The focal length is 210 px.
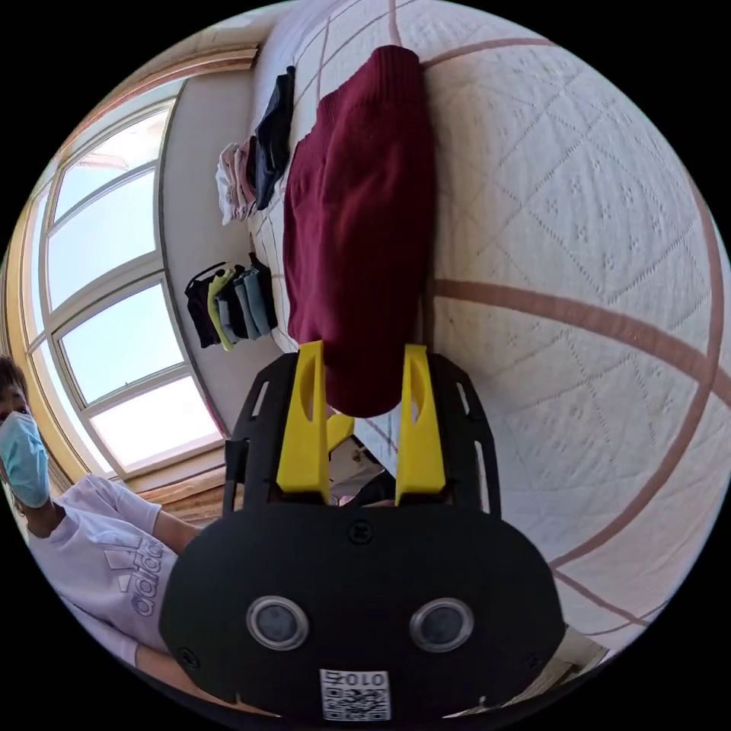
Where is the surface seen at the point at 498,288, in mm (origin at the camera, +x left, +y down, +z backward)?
(-65, -41, -87)

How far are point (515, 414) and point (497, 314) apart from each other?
0.182 ft

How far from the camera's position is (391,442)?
0.24m

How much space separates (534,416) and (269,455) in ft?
0.41

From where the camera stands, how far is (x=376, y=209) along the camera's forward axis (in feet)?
0.29

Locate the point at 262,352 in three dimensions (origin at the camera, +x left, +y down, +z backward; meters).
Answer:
(0.610, -0.122, -1.166)

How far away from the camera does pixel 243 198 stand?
0.45 metres

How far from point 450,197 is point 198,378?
1.42m

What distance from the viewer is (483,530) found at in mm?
43

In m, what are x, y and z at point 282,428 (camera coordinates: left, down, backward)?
(0.032, 0.021, -0.076)

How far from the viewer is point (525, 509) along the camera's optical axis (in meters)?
0.10

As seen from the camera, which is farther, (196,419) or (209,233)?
(196,419)

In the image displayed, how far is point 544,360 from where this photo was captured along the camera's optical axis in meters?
0.08

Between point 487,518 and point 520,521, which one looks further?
point 520,521

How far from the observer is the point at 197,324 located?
601 millimetres

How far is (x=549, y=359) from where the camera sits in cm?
7.6

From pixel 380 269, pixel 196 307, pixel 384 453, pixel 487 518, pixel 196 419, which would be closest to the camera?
pixel 487 518

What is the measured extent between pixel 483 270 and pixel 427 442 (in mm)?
87

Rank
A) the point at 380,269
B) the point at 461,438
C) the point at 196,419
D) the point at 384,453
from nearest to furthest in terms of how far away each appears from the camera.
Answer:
the point at 461,438
the point at 380,269
the point at 384,453
the point at 196,419

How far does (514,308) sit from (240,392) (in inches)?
57.05

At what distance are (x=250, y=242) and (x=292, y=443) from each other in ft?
3.64

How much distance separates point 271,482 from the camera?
6.0 cm

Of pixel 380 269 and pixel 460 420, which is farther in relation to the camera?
pixel 380 269
